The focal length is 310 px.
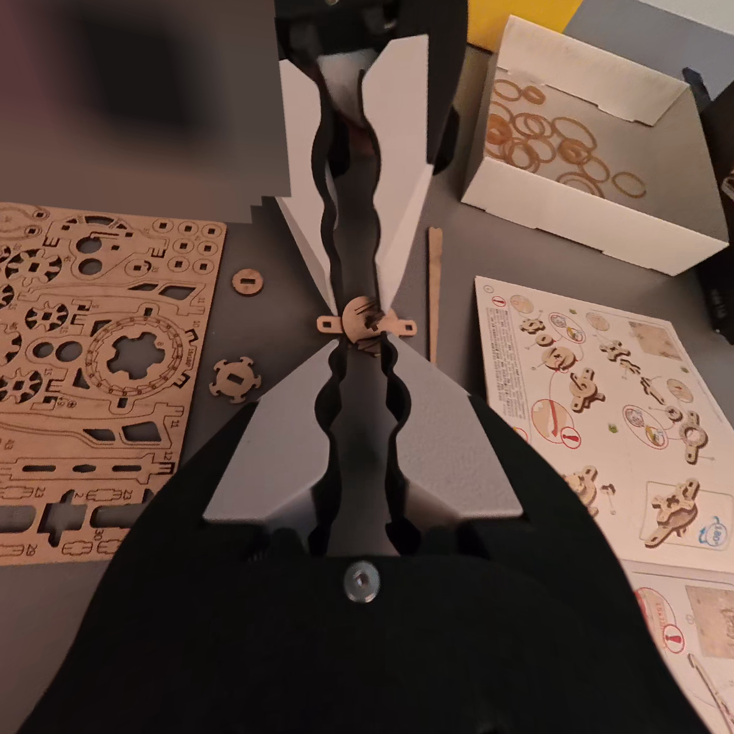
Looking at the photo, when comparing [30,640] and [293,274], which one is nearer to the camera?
[30,640]

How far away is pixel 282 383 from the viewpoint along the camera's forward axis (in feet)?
0.338

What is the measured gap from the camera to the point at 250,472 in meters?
0.073

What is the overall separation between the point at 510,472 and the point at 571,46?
37.6 centimetres

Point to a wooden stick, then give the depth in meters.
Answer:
(434, 294), 0.182 meters

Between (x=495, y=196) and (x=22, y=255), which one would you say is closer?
(x=22, y=255)

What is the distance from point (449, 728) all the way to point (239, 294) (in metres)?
0.170

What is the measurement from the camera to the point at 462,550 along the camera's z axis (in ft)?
0.212

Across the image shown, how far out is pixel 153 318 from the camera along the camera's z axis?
15.0 cm

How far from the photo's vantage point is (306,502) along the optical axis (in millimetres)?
69

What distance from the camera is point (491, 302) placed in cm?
18.6

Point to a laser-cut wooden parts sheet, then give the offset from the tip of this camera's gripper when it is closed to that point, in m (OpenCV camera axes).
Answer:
(99, 377), offset (-0.117, 0.018, -0.017)

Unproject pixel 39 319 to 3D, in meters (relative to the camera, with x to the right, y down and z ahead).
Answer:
(-0.150, -0.022, 0.141)

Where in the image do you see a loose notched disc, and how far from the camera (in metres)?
(235,380), 0.149 metres

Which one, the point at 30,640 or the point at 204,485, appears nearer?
the point at 204,485

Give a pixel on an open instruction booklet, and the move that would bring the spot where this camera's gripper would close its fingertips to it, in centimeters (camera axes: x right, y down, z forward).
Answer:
(595, 397), offset (12.2, 2.9, 0.9)

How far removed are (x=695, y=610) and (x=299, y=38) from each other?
29.9cm

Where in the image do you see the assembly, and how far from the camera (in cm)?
(363, 322), 15.3 cm

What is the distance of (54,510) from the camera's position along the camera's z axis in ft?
0.392

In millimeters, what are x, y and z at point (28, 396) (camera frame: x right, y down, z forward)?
(-144, 12, 131)

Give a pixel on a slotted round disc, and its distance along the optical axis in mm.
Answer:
[247, 283], 168 mm

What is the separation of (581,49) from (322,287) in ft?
1.070

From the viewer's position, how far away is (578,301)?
8.01 inches
